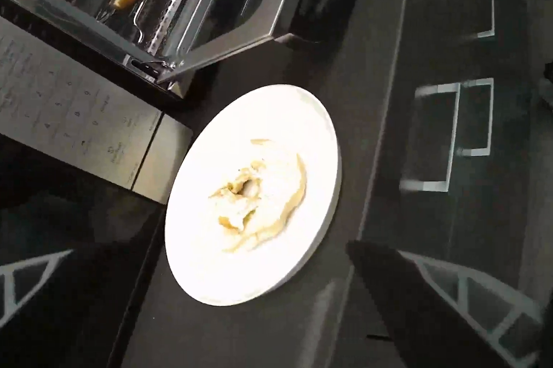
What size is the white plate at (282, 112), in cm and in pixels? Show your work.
Actual size ≈ 17.7 cm
Edge pixels: (203, 302), (305, 90)
Size in the image = √((305 - 203)² + (302 - 90)²) = 235 px
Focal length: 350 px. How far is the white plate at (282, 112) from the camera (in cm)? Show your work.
Depth = focal length × actual size / size in the image = 350 × 17.7 / 235 = 26.4 cm
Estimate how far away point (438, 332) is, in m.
0.069
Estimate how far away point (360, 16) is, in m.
0.290
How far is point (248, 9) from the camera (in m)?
0.441
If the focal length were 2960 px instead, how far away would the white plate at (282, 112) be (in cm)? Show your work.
Depth = focal length × actual size / size in the image = 2960 × 17.7 / 235 = 222.9 cm
